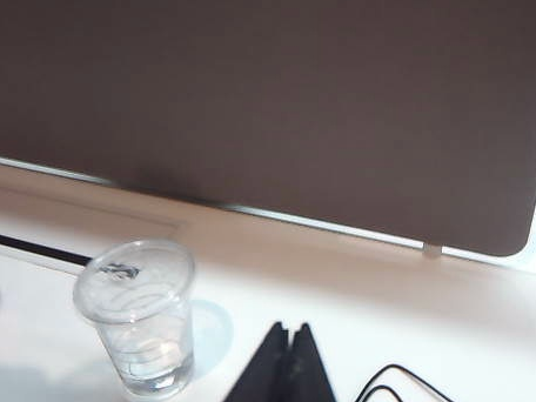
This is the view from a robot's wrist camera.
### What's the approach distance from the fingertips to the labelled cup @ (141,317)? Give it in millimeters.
220

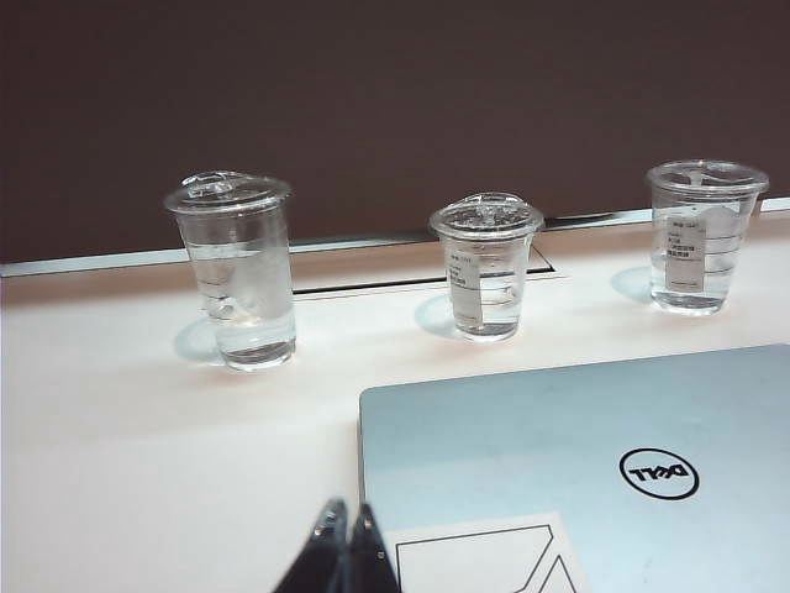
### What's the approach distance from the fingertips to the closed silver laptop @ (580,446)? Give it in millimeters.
189

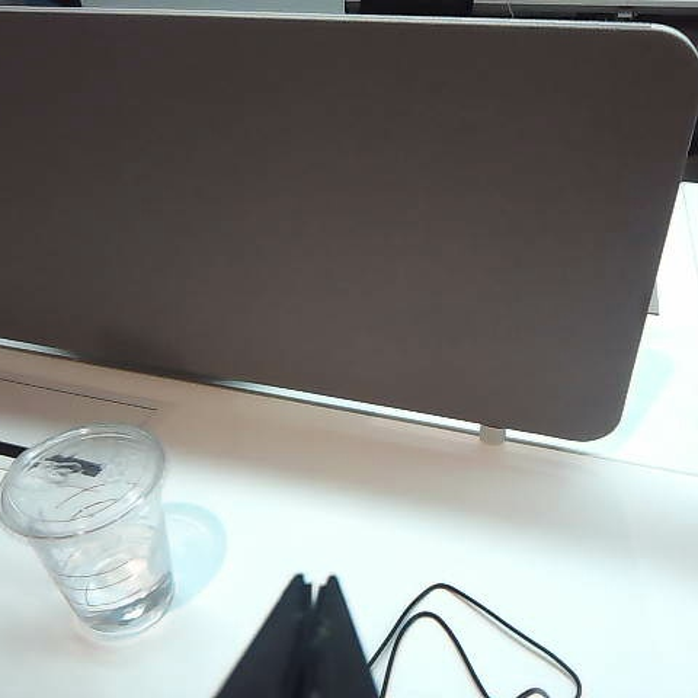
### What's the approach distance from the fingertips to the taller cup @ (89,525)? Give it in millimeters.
202

